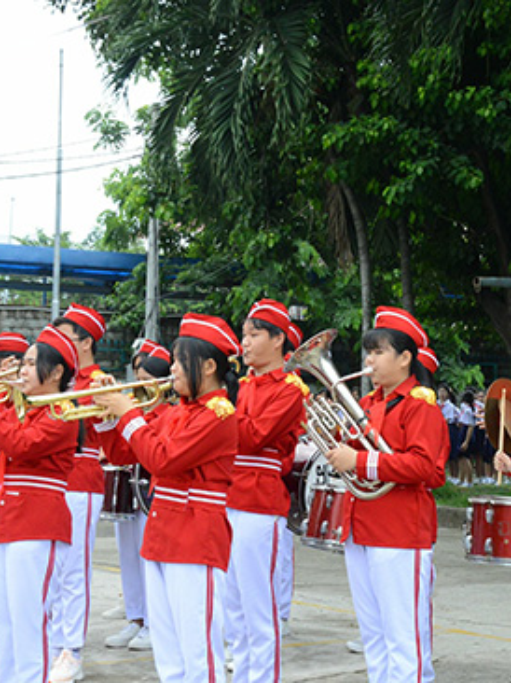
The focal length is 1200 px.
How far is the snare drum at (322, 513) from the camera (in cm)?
658.6
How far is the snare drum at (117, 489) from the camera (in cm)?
801.6
